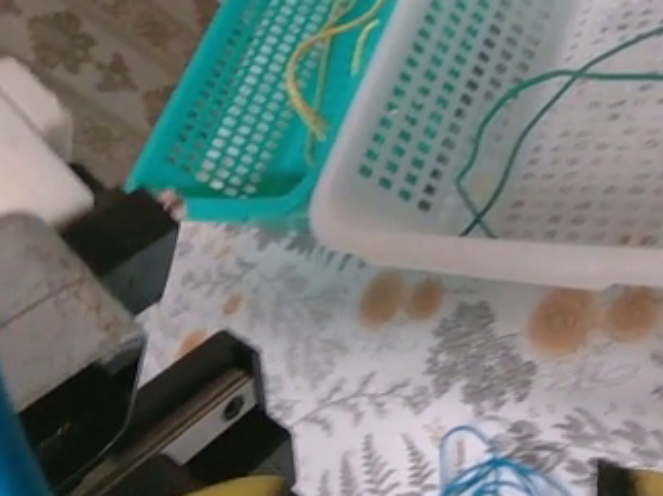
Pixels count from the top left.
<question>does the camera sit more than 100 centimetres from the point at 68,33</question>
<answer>No.</answer>
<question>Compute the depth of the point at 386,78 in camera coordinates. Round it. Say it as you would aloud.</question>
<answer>Forty-six centimetres.</answer>
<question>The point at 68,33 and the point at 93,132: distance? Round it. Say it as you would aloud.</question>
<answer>Ten centimetres.</answer>
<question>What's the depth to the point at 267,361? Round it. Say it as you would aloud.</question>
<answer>Fifty-nine centimetres.</answer>
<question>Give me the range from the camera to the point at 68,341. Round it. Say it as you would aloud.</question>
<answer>Ten centimetres.</answer>
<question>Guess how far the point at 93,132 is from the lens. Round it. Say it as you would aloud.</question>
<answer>Eighty-eight centimetres.</answer>
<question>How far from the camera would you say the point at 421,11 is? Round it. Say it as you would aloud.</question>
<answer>Forty-seven centimetres.</answer>
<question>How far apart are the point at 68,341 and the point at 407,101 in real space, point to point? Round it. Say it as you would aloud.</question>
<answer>Thirty-eight centimetres.</answer>
